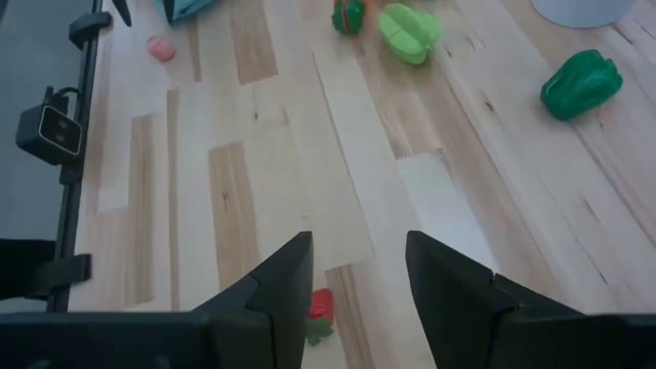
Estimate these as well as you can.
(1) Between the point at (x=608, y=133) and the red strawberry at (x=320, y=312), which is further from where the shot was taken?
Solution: The point at (x=608, y=133).
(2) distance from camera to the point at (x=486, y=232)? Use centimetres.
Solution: 26.8 cm.
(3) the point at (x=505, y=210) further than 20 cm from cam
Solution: Yes.
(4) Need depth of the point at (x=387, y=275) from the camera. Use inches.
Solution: 10.4 in.
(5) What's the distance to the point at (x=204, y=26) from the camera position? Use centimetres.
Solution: 42.9 cm.
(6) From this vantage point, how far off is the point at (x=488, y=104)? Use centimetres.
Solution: 31.8 cm.
